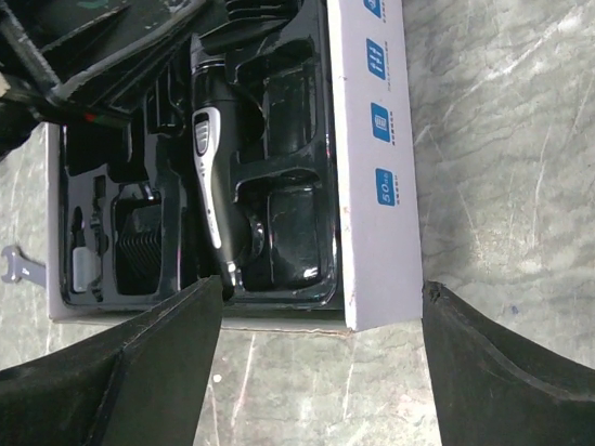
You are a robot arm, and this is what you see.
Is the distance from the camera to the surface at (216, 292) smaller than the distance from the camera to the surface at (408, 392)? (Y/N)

Y

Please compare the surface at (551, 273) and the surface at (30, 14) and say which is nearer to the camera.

The surface at (551, 273)

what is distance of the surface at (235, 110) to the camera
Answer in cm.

25.5 cm

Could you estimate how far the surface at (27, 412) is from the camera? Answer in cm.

6.0 cm

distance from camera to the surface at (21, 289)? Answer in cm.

55.2 cm

